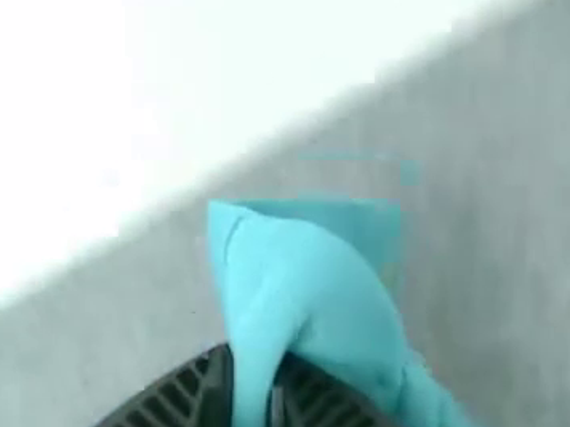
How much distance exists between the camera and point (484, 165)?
39.6 cm

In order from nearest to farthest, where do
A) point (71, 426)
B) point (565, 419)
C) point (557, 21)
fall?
point (565, 419)
point (71, 426)
point (557, 21)

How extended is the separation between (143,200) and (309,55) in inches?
5.19

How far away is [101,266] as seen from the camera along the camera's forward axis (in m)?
0.412

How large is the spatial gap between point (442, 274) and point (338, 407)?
261 millimetres

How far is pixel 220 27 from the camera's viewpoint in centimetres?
40.8

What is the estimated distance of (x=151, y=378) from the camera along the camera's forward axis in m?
0.366

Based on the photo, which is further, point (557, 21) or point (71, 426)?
point (557, 21)

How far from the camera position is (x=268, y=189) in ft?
1.386

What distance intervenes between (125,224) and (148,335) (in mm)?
77

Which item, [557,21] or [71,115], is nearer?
[71,115]

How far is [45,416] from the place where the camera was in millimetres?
368

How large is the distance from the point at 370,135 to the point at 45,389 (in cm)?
22.9

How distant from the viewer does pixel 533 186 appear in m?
0.380

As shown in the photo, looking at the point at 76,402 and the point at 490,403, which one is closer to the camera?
the point at 490,403

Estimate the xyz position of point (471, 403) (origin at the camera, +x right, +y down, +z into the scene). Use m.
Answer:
(0.085, 0.086, 0.324)

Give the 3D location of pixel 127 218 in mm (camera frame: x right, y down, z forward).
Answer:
(-93, 3, 427)

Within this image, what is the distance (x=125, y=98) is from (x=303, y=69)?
108mm

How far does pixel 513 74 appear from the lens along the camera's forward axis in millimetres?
426

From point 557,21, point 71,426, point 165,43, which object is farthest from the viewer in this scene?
point 557,21

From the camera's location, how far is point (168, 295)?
391 millimetres

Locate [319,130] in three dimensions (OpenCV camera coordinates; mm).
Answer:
(21, -51, 441)

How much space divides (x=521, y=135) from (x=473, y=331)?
0.401 ft
